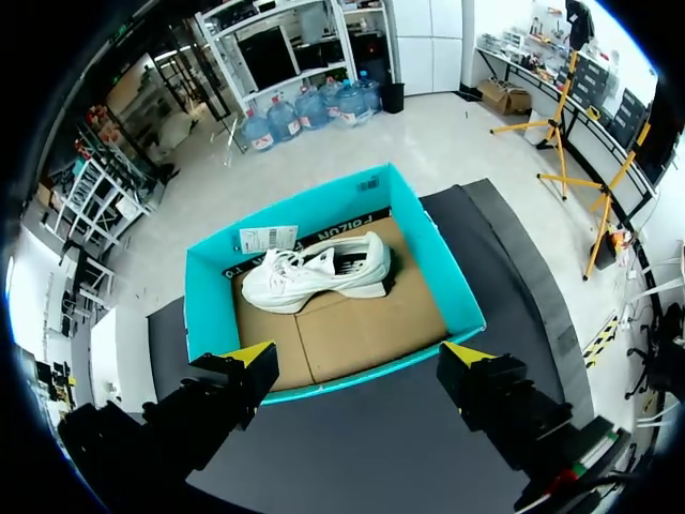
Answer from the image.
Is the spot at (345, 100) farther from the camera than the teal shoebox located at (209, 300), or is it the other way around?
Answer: the spot at (345, 100)
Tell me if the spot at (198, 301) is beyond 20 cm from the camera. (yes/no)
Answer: yes
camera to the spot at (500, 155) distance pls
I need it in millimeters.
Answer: about 1508 mm
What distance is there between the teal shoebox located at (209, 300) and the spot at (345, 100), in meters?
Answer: about 2.032 m
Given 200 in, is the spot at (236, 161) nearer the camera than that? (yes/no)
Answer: yes
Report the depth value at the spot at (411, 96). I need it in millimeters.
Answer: about 2070 mm
